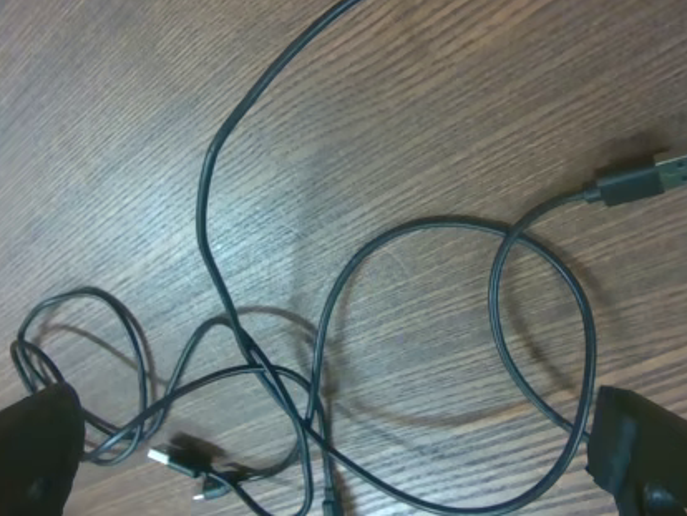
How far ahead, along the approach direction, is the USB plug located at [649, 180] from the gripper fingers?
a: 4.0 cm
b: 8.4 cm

b: 8.4 cm

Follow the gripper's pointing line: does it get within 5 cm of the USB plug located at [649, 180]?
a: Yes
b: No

b: No

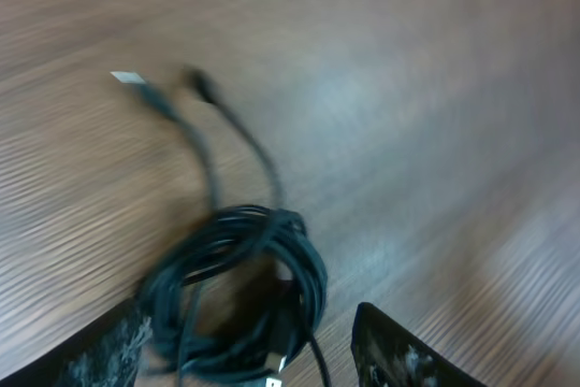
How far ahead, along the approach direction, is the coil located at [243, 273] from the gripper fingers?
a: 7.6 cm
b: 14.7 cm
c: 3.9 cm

a: 7.6 cm

